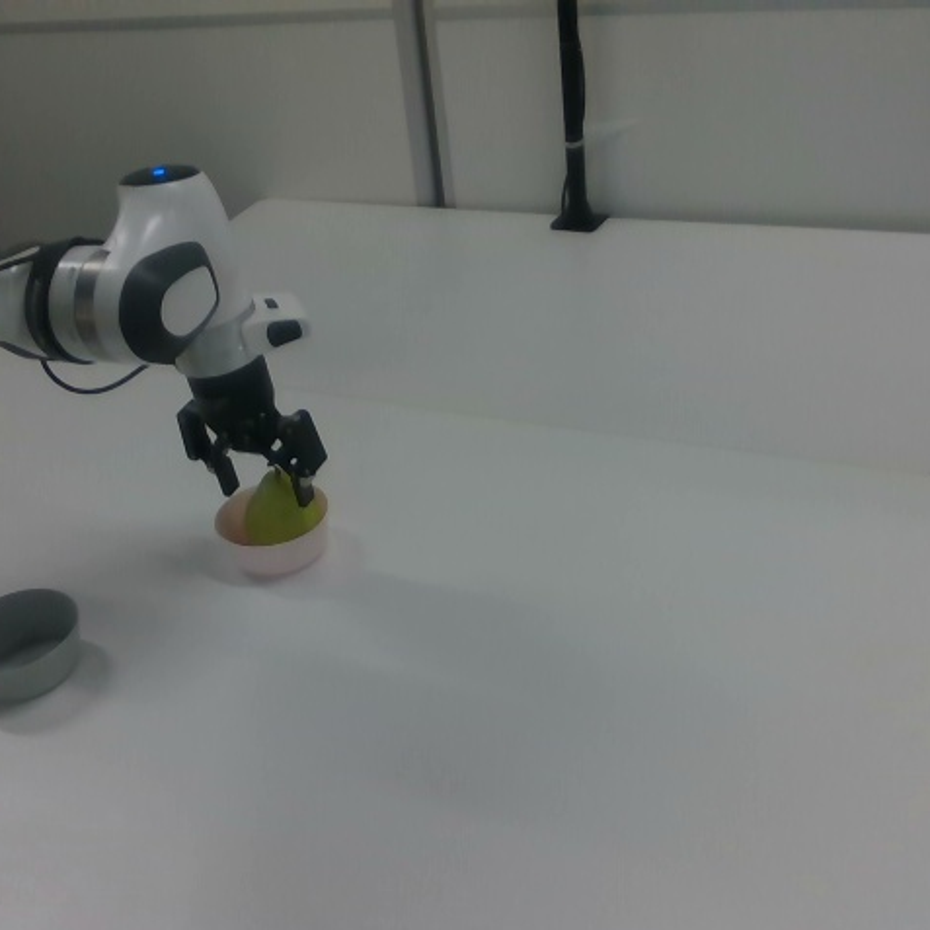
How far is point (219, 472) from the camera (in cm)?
119.1
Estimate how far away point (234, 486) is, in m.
1.216
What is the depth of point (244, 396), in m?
1.089
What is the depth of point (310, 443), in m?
1.122
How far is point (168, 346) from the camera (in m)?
0.963
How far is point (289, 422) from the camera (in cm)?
110.3
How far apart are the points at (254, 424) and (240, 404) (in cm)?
3.6
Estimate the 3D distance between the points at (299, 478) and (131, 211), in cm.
30.9
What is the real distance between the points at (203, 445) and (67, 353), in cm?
23.3
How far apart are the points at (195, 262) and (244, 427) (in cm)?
20.7
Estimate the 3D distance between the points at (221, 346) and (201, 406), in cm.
7.7
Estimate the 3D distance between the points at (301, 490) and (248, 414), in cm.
10.1
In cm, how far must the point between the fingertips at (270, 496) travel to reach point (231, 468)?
5.1
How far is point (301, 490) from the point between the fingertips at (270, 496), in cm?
5.3
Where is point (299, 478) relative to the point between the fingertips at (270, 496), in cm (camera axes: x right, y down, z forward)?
3.4, -1.8, -4.8
